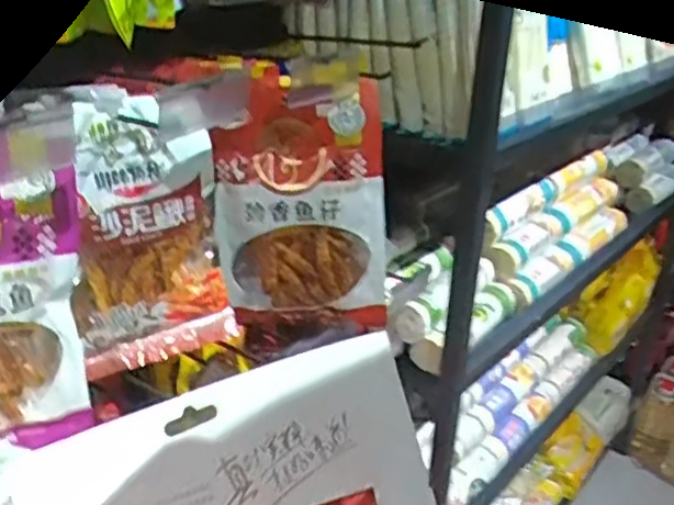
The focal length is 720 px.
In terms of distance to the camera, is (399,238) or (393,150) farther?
(399,238)

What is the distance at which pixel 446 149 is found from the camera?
973 mm

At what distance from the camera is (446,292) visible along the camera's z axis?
110.2cm

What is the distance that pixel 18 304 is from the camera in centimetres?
58.1

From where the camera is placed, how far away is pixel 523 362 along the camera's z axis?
5.168 feet

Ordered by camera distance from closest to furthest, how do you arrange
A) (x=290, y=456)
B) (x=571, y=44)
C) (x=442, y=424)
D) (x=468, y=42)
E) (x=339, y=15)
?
(x=290, y=456) → (x=468, y=42) → (x=339, y=15) → (x=442, y=424) → (x=571, y=44)

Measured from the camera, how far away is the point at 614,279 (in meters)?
1.919

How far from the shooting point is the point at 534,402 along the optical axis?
1.577m

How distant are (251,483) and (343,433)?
0.040 metres

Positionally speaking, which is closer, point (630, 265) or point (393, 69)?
point (393, 69)

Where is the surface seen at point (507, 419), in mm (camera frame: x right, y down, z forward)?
(352, 346, 1487)

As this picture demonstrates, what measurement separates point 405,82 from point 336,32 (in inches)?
5.13

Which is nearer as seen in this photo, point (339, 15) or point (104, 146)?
point (104, 146)

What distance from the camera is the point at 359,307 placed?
2.662ft

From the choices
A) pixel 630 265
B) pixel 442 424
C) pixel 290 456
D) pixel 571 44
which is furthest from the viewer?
pixel 630 265

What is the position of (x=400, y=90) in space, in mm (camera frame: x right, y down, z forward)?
(89, -230, 1021)

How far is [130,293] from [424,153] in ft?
1.628

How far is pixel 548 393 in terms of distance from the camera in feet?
5.350

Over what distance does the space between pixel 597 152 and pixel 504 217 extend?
0.464 meters

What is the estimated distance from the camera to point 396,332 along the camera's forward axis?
112.0 cm

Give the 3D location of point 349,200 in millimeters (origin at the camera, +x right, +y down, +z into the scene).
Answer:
(14, -56, 775)

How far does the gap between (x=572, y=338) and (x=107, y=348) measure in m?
1.392

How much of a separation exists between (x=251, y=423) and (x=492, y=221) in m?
1.082
